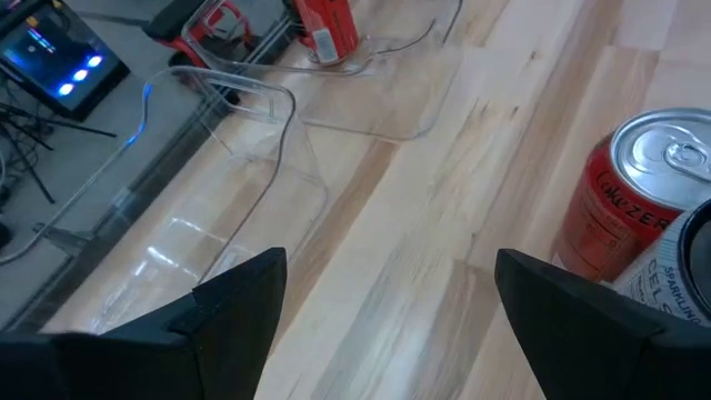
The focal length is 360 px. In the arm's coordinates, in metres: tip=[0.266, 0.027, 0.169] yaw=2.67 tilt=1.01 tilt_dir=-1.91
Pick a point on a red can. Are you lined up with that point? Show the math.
Red can: pixel (638, 190)
Where the gripper would land, going straight down: (428, 379)
Offset right in the picture ~ 0.099 m
Offset up in the picture ~ 0.041 m
Picture right, in the arm's axes = (cos(yaw), sin(yaw)) = (cos(2.67), sin(2.67)) = (-0.891, 0.454)
Picture up, in the arm's axes = (-sin(yaw), cos(yaw)) = (-0.454, -0.891)
Move = offset right * picture right + offset up * picture up = 0.099 * (-0.891, 0.454) + 0.041 * (-0.454, -0.891) = (-0.107, 0.008) m
Target = tip + move = (0.266, 0.027) + (-0.107, 0.008) = (0.159, 0.035) m
Length of the move = sqrt((-0.107)**2 + 0.008**2) = 0.107 m
Lined up (within 0.02 m)? 0.107 >= 0.02, so no
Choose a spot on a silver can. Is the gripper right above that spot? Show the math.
Silver can: pixel (679, 282)
Where the gripper would land, going straight down: (428, 379)
Offset right in the picture ~ 0.080 m
Offset up in the picture ~ -0.007 m, after correcting for the viewing angle (in raw pixels, the point is above the landing spot)
Picture right, in the arm's axes = (cos(yaw), sin(yaw)) = (cos(2.67), sin(2.67)) = (-0.891, 0.454)
Picture up, in the arm's axes = (-sin(yaw), cos(yaw)) = (-0.454, -0.891)
Move = offset right * picture right + offset up * picture up = 0.080 * (-0.891, 0.454) + (-0.007) * (-0.454, -0.891) = (-0.068, 0.043) m
Target = tip + move = (0.266, 0.027) + (-0.068, 0.043) = (0.198, 0.070) m
Length of the move = sqrt((-0.068)**2 + 0.043**2) = 0.080 m
Lined up (within 0.02 m)? 0.080 >= 0.02, so no
